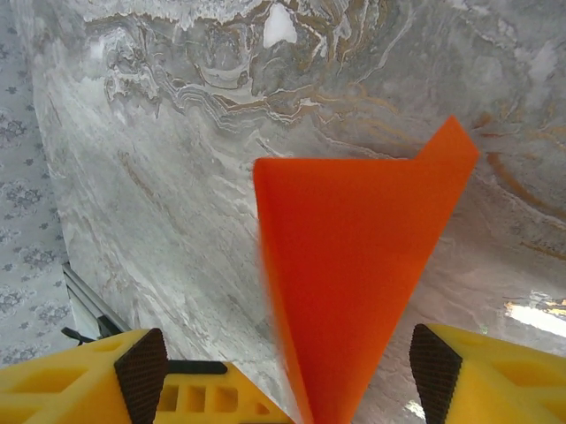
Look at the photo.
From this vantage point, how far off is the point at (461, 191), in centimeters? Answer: 11.6
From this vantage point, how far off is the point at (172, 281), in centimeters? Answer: 30.1
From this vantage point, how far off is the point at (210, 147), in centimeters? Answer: 21.4
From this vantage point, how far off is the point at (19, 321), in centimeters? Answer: 61.7
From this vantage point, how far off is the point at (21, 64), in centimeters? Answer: 55.3
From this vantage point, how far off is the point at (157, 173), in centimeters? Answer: 27.4
